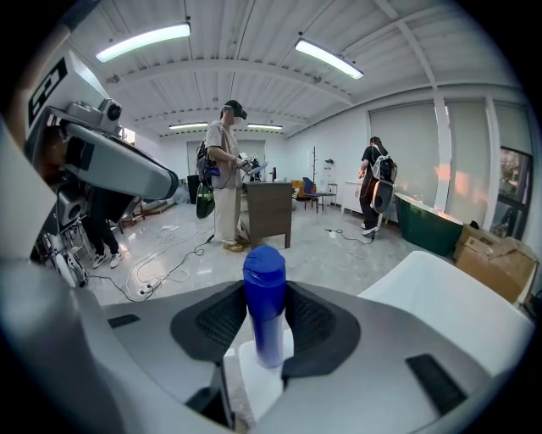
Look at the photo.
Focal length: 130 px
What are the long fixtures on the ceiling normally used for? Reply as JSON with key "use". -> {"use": "lighting the room"}
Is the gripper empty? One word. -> No
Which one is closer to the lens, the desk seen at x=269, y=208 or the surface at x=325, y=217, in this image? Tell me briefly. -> The desk seen at x=269, y=208.
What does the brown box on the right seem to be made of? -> Cardboard
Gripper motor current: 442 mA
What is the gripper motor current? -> 442 mA
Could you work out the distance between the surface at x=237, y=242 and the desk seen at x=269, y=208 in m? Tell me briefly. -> About 0.64 m, straight-line.
